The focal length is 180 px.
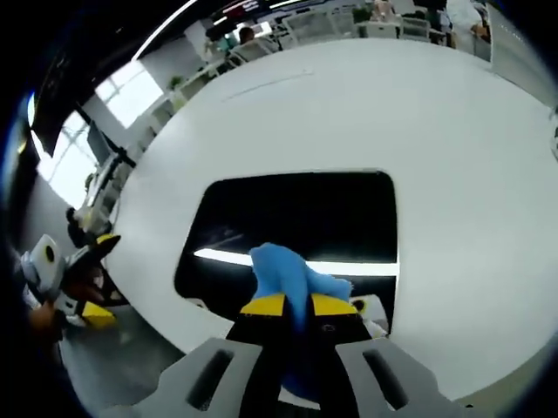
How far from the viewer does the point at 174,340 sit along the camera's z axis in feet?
0.488

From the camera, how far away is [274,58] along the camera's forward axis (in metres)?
0.630

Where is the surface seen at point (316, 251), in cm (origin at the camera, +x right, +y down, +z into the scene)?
(2.2, 3.1, 14.7)

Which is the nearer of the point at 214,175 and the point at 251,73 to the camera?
the point at 214,175

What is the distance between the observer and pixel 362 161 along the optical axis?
18.1 cm

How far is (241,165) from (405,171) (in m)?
0.209

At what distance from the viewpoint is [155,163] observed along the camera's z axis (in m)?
0.435

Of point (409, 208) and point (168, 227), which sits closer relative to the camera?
point (409, 208)

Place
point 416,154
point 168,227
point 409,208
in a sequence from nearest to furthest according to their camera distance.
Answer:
point 409,208, point 416,154, point 168,227

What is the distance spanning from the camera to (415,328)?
92 mm

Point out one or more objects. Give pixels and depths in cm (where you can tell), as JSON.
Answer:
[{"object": "blue cleaning cloth", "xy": [292, 279], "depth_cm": 10.7}, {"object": "mirror", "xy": [296, 213]}]

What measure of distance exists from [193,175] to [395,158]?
30.6cm

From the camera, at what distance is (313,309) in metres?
0.088

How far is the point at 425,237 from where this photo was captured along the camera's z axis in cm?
12.2

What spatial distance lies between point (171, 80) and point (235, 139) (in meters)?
4.365

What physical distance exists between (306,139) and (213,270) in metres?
0.194

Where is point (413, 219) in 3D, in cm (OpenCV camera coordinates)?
(10.8, 0.5, 13.3)

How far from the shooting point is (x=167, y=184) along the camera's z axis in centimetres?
32.0
